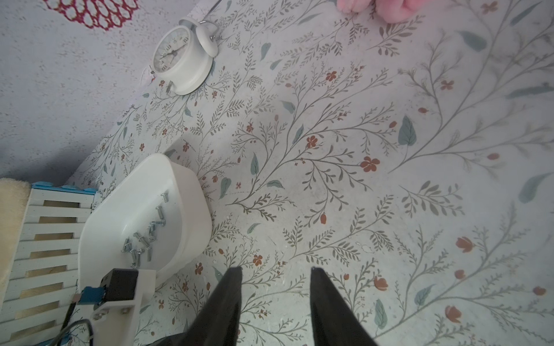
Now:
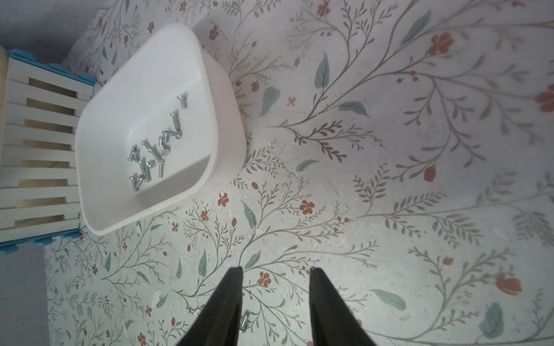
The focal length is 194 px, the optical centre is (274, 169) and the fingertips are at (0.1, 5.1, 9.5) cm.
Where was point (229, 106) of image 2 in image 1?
[196, 197]
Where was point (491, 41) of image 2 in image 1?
[333, 137]
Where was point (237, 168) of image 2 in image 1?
[206, 240]
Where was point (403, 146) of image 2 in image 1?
[306, 203]
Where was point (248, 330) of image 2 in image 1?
out of view
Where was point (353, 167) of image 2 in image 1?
[281, 223]
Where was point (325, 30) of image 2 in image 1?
[252, 139]
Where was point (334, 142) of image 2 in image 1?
[267, 208]
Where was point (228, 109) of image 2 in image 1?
[194, 199]
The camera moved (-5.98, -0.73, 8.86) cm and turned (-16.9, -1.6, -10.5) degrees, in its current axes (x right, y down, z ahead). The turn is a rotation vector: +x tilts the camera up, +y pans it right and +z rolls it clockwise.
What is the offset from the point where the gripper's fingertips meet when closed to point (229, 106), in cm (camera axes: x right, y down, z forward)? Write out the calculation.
Same point in image 1: (196, 197)
Lens distortion: small
Corrected for the turn = (196, 197) rotated by (16.9, 1.6, 10.5) degrees = (203, 125)
Shift in x = 203 - 229 = -26 px
Pixels from centre = 203 - 274 = -71 px
Depth = (focal length * move right - pixels from centre * move ahead) / shift = (194 * (-5.98) - (-71) * 8.86) / (-26) = (-1160.12 - (-629.06)) / (-26) = -531.06 / (-26) = 20.4 cm
Right of the camera ~ -4.7 cm
Down from the camera ~ -6.1 cm
From the fingertips = (right, down, depth) - fingertips = (-4.7, -6.1, 20.4) - (0.1, 5.1, 9.5) = (-4.8, -11.2, 10.9) cm
Would the fingertips close on that exact spot? no
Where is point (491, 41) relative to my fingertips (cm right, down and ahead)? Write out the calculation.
Same point in image 1: (333, 137)
Lens distortion: small
Corrected for the turn = (333, 137) rotated by (16.9, 1.6, 10.5) degrees = (356, 87)
Shift in x = 356 - 491 = -135 px
Pixels from centre = 356 - 274 = 82 px
Depth = (focal length * move right - pixels from centre * move ahead) / shift = (194 * (-5.98) - 82 * 8.86) / (-135) = (-1160.12 - 726.52) / (-135) = -1886.64 / (-135) = 14.0 cm
Right of the camera ~ 15.8 cm
Down from the camera ~ -8.7 cm
From the fingertips = (right, down, depth) - fingertips = (15.8, -8.7, 14.0) - (0.1, 5.1, 9.5) = (15.7, -13.8, 4.5) cm
Would the fingertips close on that exact spot? no
